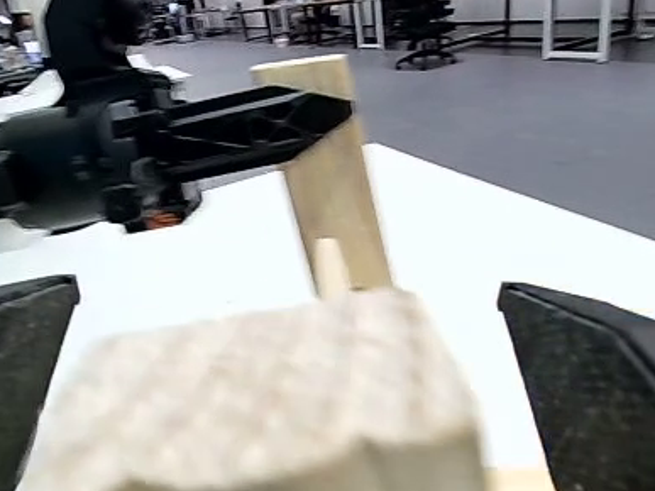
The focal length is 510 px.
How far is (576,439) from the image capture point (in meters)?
0.076

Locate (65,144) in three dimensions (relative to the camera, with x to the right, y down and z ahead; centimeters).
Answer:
(-10.2, -3.9, 19.5)

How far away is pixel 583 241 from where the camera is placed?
514 mm

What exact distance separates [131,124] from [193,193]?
38 millimetres

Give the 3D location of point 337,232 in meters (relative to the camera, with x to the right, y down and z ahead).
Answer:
(0.004, -0.005, 0.212)

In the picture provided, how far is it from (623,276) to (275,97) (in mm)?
380

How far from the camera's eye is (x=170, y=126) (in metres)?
0.190

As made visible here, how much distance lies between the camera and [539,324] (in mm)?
88

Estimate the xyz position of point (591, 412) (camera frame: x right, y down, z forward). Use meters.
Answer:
(0.036, 0.023, 0.073)

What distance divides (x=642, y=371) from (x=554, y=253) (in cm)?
46.8

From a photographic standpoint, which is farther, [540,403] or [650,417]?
[540,403]

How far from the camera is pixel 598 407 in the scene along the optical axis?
0.234 feet

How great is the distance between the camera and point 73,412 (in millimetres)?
84

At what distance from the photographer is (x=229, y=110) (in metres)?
0.190

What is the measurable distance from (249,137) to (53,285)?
0.377 ft

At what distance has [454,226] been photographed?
0.572m

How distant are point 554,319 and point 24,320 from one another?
0.086 metres

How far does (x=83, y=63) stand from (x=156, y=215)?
0.064 metres

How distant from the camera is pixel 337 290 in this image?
0.197m
